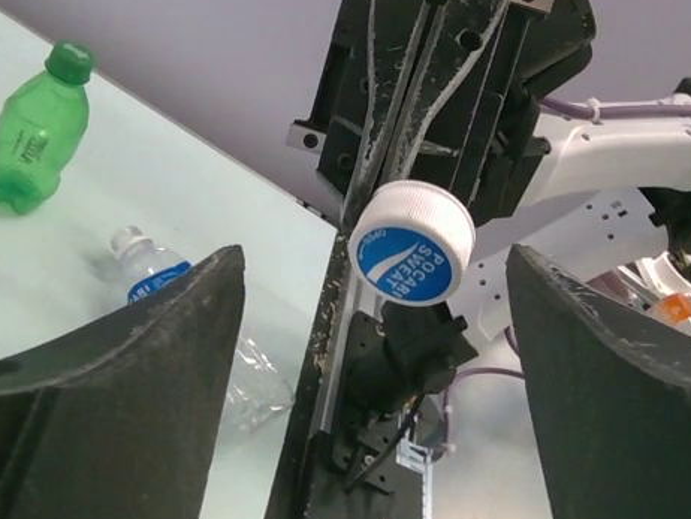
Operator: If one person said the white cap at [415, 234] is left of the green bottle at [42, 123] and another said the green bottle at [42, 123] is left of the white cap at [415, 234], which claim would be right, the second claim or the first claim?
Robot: the second claim
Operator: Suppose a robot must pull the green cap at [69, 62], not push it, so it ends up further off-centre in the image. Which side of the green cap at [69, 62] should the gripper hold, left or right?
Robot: left
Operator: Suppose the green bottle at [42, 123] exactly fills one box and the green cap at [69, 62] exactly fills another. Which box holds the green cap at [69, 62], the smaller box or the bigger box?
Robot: the smaller box
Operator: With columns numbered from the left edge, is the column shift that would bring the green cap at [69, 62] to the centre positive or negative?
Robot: positive
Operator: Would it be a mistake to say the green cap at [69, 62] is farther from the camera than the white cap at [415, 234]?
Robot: no
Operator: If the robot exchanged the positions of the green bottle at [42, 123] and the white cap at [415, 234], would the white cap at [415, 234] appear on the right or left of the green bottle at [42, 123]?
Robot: left
